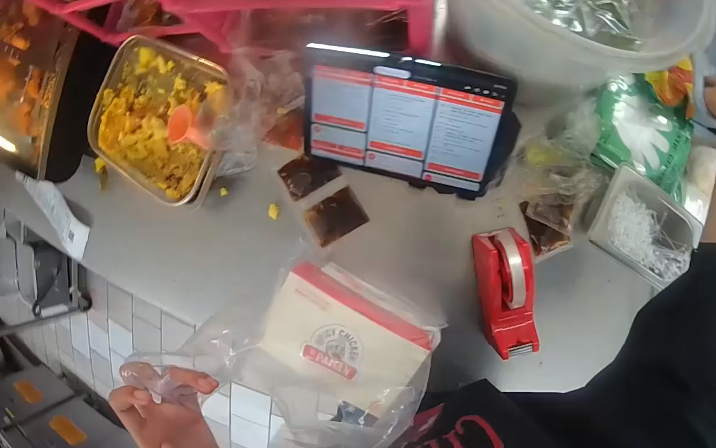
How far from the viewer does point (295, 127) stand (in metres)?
0.498

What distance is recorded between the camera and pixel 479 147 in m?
0.413

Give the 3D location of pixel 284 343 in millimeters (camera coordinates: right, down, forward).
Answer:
(-86, 140, 401)

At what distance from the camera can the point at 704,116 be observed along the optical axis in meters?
0.316

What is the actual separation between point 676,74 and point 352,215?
502 millimetres

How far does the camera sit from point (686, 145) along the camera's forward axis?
13.94 inches

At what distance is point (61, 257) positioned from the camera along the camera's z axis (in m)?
1.405

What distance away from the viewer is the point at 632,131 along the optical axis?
14.71 inches

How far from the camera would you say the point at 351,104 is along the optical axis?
1.403ft

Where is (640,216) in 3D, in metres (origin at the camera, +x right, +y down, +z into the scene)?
(0.358, 0.005, 0.364)

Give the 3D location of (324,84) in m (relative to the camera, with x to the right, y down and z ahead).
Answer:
(-0.043, -0.169, 0.420)

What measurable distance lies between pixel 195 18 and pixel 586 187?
55.8cm

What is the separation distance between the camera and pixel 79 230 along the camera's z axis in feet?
1.911

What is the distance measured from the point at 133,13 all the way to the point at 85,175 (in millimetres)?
325

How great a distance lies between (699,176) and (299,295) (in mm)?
575

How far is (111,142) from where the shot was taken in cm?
50.2

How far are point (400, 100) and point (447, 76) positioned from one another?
0.206 feet

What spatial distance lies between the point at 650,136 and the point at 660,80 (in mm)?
80
